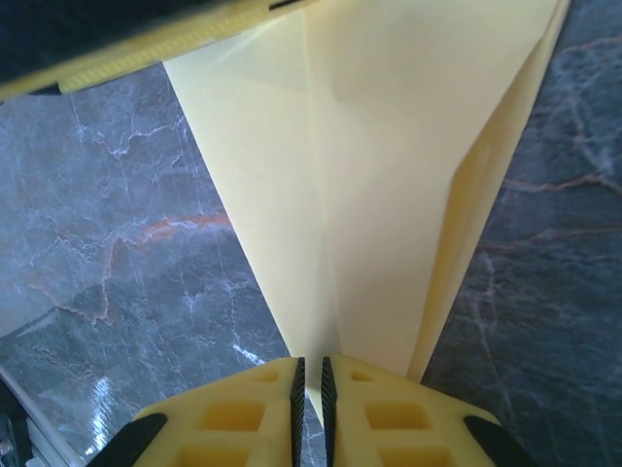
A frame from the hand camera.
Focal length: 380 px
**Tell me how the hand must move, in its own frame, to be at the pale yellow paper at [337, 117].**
0.2 inches to the right, 2.4 inches up, 0.3 inches forward

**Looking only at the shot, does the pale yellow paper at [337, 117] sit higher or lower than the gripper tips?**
higher

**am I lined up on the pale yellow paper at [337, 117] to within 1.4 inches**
no

